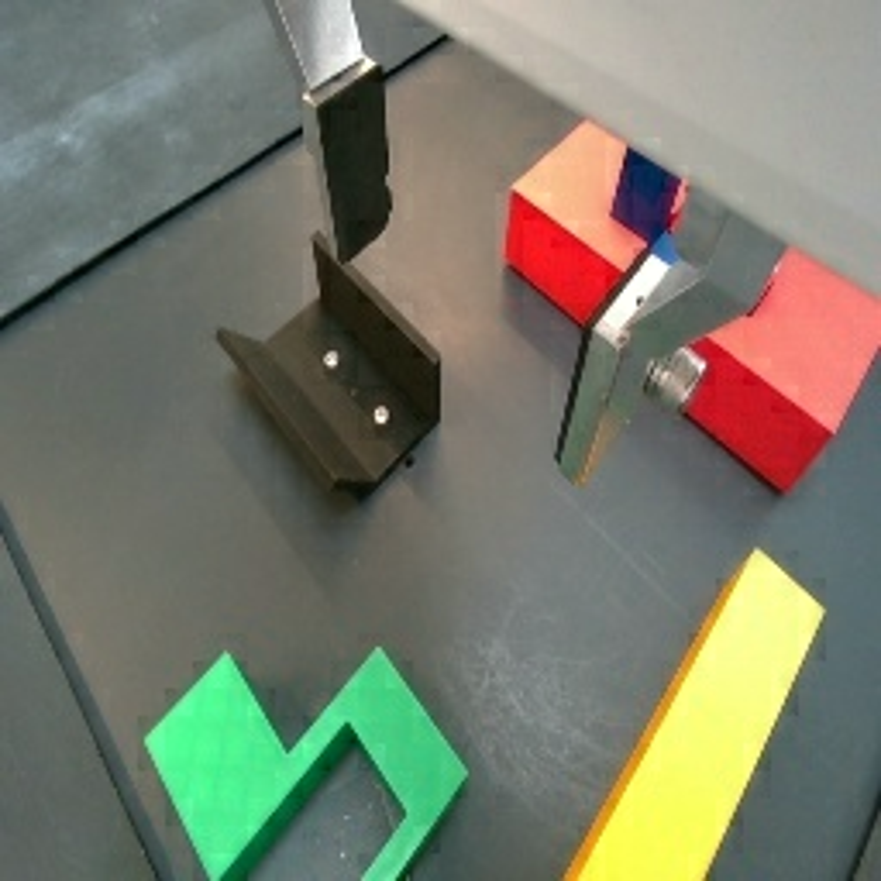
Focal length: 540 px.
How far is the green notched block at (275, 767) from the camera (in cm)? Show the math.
Physical size ≈ 13.4 cm
Edge pixels: (160, 770), (460, 763)
Size in the image = √((460 − 160)² + (770 − 763)²) = 300 px
Distance from the camera = focal length × physical size ÷ size in the image = 540 × 13.4 ÷ 300 = 24.1 cm
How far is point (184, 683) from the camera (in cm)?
28.4
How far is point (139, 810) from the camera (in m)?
0.258
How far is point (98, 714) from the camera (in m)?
0.277
